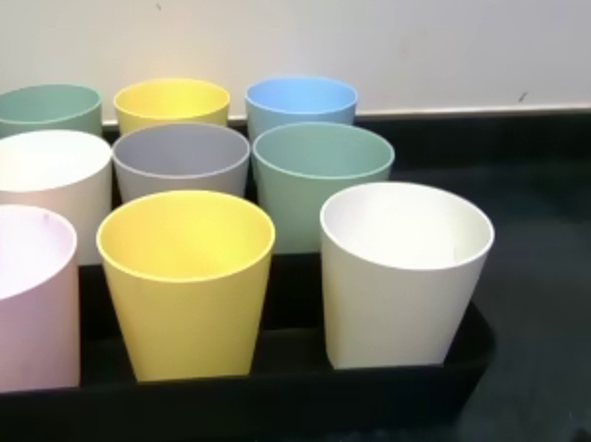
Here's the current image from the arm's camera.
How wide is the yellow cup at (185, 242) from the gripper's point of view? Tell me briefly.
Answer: Around 63mm across.
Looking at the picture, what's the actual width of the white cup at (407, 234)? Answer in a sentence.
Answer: I'd say 65mm.
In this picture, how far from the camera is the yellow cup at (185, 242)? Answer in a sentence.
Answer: The yellow cup at (185, 242) sits about 303mm away.
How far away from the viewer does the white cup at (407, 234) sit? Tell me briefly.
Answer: Somewhere near 308mm.
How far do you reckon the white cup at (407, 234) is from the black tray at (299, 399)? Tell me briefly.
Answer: Straight line: 97mm.
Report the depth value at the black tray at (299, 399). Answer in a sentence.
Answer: Its depth is about 277mm.
